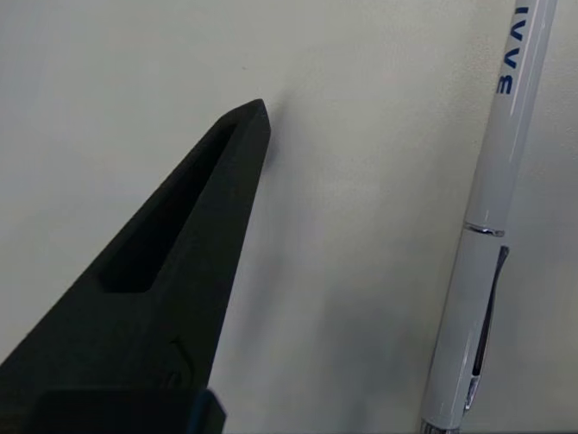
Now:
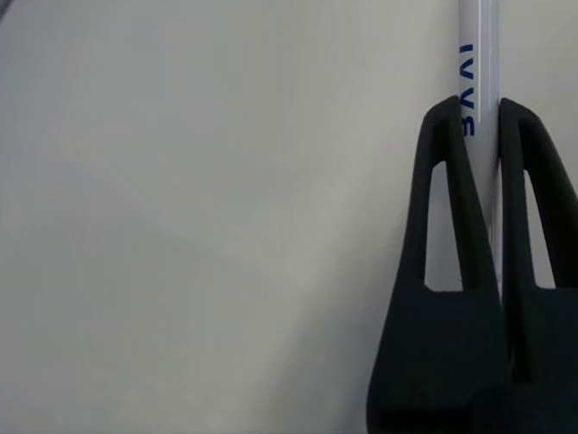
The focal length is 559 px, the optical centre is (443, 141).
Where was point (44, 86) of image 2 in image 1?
[20, 46]
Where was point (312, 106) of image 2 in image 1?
[328, 57]
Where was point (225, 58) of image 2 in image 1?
[224, 3]
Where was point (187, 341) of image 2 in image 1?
hidden
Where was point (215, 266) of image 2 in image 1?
hidden
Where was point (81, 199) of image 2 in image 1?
[70, 175]
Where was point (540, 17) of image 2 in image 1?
out of view
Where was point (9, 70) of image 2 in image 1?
out of view
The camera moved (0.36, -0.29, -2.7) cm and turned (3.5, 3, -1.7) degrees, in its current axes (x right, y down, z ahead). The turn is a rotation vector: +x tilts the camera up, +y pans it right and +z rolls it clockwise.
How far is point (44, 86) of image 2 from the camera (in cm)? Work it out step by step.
Same point in image 1: (20, 46)
Lens distortion: small
Corrected for the turn = (20, 46) rotated by (-3.5, -3, 1.7) degrees = (-21, 64)
Parallax in x = -21 - 44 = -65 px
Pixels from centre = -21 - 443 = -464 px
Depth = (focal length * move right - pixels from centre * move ahead) / parallax = (559 * 0.36 - (-464) * (-2.7)) / (-65) = (201.24 - 1252.8) / (-65) = -1051.56 / (-65) = 16.2 cm
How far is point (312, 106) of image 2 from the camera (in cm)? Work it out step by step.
Same point in image 1: (328, 57)
Lens distortion: small
Corrected for the turn = (328, 57) rotated by (-3.5, -3, 1.7) degrees = (300, 87)
Parallax in y = 87 - 106 = -19 px
Pixels from centre = 87 - 141 = -54 px
Depth = (focal length * move down - pixels from centre * move ahead) / parallax = (559 * (-0.29) - (-54) * (-2.7)) / (-19) = (-162.11 - 145.8) / (-19) = -307.91 / (-19) = 16.2 cm
